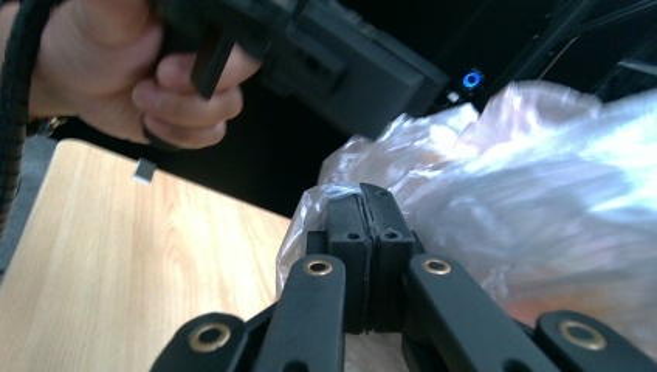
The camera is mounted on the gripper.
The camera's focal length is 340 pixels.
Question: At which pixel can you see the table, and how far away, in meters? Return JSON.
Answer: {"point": [116, 256], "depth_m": 0.310}

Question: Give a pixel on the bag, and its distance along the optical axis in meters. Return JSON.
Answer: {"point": [498, 203], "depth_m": 0.098}

